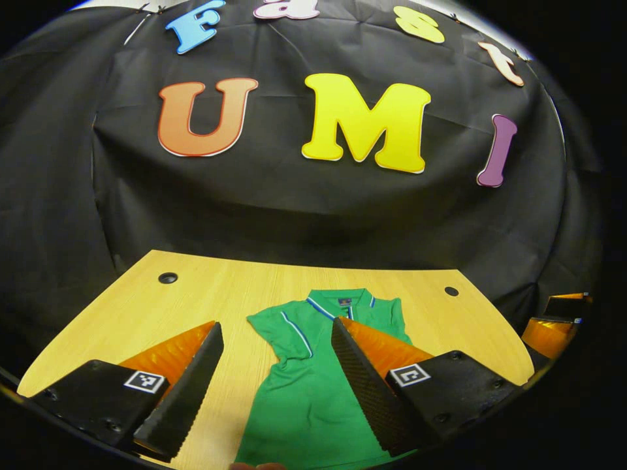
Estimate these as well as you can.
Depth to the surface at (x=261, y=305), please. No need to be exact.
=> ~41 cm.
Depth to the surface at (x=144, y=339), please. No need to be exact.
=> ~24 cm.
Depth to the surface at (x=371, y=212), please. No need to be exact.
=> ~53 cm.
